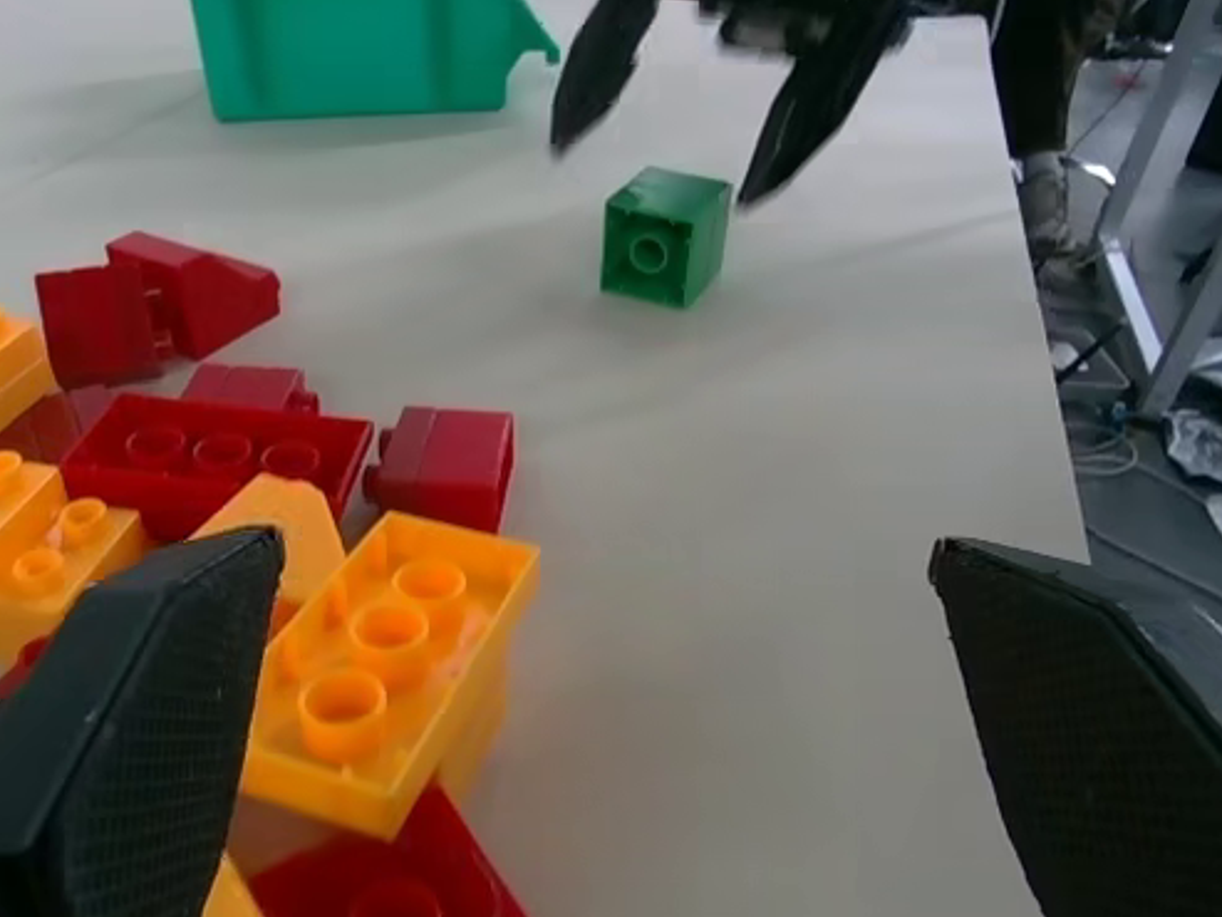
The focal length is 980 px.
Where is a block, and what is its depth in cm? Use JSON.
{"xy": [668, 234], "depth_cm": 29.8}
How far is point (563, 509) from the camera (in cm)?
23.2
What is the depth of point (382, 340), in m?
0.298
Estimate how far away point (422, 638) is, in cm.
14.8
